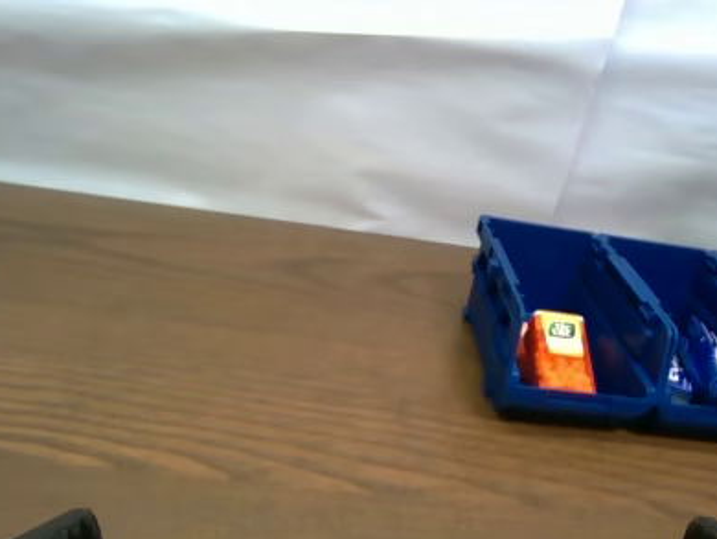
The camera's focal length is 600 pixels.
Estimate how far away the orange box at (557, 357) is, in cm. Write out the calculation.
True size ~ 5.3 cm
Endpoints: (557, 313), (557, 389)
Apparent size = 389 - 313 = 76 px
Distance = focal length * true size / apparent size = 600 * 5.3 / 76 = 41.8 cm
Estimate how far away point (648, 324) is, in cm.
38.0
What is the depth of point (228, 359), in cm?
40.5
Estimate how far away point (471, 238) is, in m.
0.61
